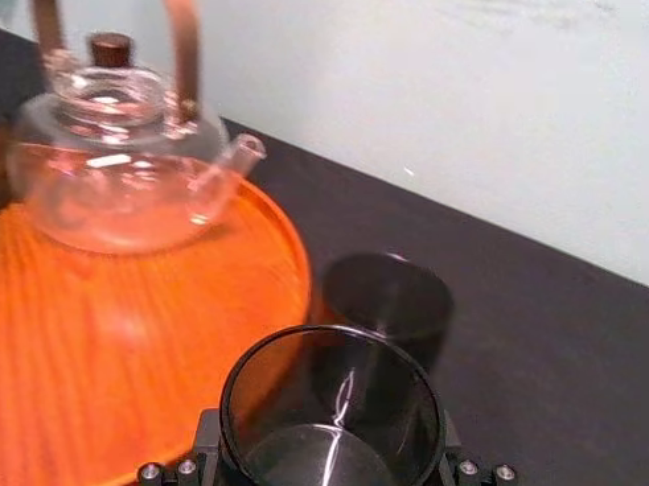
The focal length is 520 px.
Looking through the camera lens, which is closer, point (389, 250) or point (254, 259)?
point (254, 259)

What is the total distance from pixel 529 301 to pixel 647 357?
7.6cm

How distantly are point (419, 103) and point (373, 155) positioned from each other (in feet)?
0.22

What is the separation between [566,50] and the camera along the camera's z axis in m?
0.38

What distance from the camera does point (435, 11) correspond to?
0.41 meters

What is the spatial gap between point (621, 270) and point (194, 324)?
0.33m

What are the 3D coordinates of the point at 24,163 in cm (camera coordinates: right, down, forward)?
(-18.4, -4.9, 31.4)

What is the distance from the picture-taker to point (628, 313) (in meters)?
0.36

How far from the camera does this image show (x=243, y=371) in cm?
17.3

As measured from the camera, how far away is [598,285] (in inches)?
15.29

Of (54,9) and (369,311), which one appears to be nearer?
(369,311)

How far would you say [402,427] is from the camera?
182mm

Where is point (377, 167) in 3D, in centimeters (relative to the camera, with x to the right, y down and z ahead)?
(4.9, -7.1, 49.6)

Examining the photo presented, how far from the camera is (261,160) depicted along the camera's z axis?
495 millimetres

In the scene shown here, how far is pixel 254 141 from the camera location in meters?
0.31

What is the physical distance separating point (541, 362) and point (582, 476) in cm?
7.6

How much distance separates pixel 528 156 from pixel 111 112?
30.7 cm

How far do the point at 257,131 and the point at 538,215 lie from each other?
0.29 metres

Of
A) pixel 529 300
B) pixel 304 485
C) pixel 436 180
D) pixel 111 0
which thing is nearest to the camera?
pixel 304 485

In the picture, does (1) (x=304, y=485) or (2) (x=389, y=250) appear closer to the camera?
(1) (x=304, y=485)

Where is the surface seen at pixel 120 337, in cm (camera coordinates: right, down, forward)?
(-11.2, 5.2, 27.9)

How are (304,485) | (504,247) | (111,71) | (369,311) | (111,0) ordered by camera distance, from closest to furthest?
(304,485) → (369,311) → (111,71) → (504,247) → (111,0)

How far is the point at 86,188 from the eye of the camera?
0.31 m
